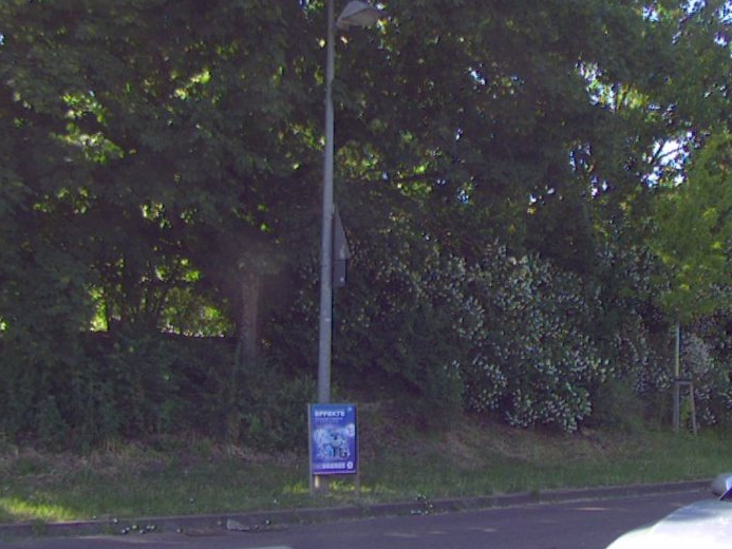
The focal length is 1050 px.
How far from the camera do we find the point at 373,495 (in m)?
13.2

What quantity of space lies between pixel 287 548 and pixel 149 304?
11273 mm

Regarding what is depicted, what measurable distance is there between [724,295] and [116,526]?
1561cm

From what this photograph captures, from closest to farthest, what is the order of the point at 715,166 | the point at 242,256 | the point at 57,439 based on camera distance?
the point at 57,439 → the point at 242,256 → the point at 715,166

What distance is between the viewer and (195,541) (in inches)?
398

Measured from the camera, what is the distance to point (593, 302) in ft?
75.6

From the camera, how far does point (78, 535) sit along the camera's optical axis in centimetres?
1044

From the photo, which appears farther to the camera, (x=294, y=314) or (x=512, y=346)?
(x=512, y=346)

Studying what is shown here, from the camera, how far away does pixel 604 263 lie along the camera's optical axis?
25.1 m

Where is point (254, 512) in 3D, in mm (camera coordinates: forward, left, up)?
(11865, 1290, -2639)

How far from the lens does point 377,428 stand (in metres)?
17.9

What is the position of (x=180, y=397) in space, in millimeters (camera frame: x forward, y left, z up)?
(15785, 2834, -1808)

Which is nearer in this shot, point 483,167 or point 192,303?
point 483,167

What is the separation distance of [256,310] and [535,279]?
329 inches

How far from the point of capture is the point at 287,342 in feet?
61.6

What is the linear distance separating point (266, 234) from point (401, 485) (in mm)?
4249

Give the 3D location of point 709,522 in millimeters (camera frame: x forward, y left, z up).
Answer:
(4537, -1500, -1045)

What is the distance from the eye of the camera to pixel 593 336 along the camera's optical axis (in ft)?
75.6

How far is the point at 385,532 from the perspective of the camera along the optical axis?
36.0ft

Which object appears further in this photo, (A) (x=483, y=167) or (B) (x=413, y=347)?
(B) (x=413, y=347)

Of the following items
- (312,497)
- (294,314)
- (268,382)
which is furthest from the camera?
(294,314)

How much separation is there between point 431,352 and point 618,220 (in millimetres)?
8280

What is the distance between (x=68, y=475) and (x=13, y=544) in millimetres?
3389
